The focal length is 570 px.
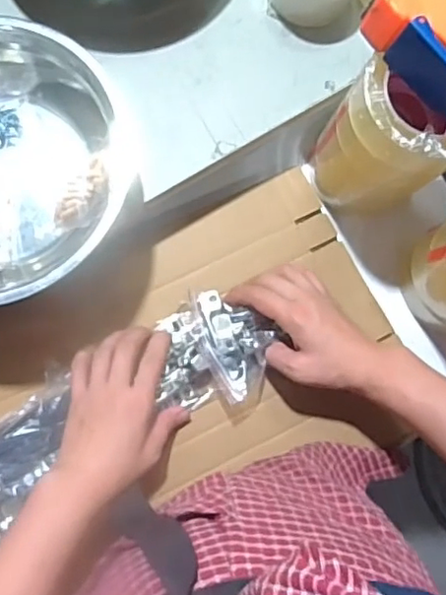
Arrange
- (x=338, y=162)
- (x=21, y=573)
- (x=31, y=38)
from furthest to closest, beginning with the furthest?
(x=338, y=162)
(x=31, y=38)
(x=21, y=573)

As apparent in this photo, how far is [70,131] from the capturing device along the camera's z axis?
20.37 inches

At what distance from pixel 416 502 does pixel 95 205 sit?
1.20m

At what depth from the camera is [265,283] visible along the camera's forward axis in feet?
1.79

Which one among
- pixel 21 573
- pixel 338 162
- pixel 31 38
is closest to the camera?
pixel 21 573

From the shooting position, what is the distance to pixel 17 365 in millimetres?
570

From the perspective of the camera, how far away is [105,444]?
490 mm

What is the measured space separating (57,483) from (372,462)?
1.020ft

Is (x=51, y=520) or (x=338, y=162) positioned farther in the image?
(x=338, y=162)

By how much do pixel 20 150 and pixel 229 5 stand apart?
0.859 ft

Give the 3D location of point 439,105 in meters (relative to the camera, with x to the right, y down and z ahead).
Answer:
(0.171, -0.155, 0.451)

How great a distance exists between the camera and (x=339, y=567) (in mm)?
299

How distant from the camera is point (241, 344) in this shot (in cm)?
56.8

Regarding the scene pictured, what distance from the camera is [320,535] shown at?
42.6 centimetres

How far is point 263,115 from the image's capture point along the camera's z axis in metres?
0.55

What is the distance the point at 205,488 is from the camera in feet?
1.51

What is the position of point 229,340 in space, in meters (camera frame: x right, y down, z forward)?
(0.004, 0.039, 0.569)

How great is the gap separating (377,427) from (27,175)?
1.377ft

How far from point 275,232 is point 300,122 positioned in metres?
0.13

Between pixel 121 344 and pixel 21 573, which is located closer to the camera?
pixel 21 573

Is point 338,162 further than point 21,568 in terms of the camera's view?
Yes

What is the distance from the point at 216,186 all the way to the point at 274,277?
13.3 centimetres

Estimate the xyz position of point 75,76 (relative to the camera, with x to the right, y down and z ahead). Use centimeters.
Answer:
(-13.3, -19.9, 47.9)
